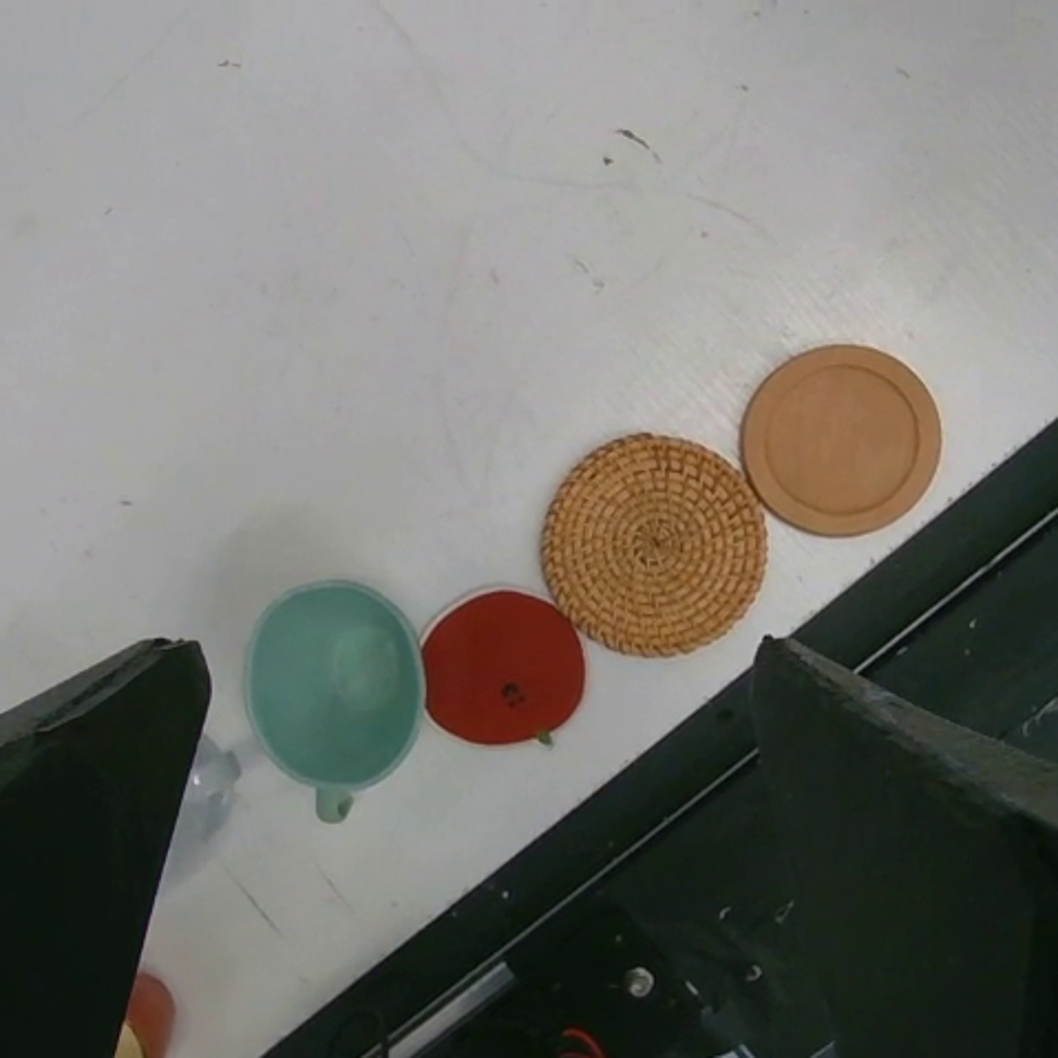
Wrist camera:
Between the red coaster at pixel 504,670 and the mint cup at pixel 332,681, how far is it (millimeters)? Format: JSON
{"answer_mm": 88}
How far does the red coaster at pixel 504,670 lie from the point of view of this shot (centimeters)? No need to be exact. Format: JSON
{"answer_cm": 48}
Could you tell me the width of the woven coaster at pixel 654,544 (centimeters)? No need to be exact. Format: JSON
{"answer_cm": 11}
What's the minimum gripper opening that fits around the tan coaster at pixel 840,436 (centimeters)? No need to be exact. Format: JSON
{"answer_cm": 9}
